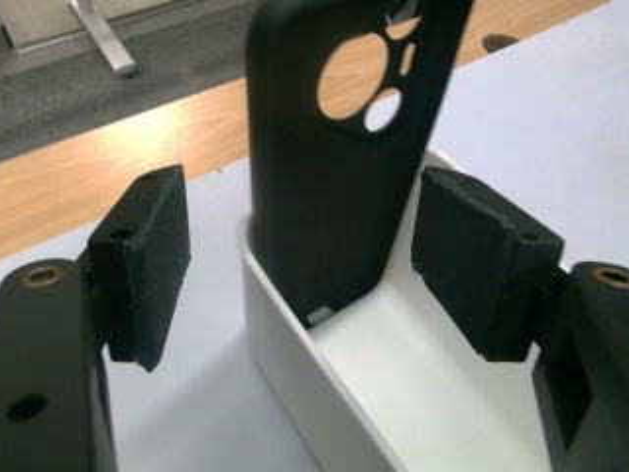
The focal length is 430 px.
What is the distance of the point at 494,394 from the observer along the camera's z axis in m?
0.21

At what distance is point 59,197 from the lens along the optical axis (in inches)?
10.80

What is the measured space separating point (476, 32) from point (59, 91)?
4.052 ft

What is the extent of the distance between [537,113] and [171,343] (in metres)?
0.34

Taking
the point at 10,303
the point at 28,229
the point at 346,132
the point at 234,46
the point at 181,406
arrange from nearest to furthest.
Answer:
the point at 10,303 < the point at 346,132 < the point at 181,406 < the point at 28,229 < the point at 234,46

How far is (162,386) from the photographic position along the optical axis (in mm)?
198

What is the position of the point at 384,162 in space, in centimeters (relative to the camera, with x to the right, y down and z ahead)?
(2.6, -2.9, 16.8)

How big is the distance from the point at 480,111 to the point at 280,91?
0.945 feet

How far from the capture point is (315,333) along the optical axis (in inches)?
8.88

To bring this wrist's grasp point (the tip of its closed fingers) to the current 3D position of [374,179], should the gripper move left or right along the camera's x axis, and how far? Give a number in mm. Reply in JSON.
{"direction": "right", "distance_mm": 29}

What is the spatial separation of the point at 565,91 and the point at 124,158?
1.224 feet

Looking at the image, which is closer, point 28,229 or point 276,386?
point 276,386

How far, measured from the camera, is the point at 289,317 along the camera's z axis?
0.13 metres

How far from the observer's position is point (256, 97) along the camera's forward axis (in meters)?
0.12

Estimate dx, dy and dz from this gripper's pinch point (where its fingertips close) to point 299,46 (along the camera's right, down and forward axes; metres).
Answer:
(0.001, -0.045, 0.004)

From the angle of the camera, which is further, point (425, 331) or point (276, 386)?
point (425, 331)

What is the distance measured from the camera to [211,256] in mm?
244

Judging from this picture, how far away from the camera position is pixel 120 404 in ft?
0.62

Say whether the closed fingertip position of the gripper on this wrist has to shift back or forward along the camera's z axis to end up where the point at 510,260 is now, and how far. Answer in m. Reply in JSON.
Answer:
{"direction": "back", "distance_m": 0.024}

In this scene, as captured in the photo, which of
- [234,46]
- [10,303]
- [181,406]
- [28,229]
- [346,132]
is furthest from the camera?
[234,46]

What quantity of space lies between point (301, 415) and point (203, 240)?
0.12 metres

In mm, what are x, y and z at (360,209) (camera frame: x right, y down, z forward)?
(19, -11, 180)

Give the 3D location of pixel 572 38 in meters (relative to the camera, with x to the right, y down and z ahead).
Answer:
(0.254, -0.196, 0.444)

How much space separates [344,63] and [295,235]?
29.0 centimetres

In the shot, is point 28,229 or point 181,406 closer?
point 181,406

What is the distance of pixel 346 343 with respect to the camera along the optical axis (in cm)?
22.5

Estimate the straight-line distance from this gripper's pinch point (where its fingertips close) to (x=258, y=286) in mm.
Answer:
44
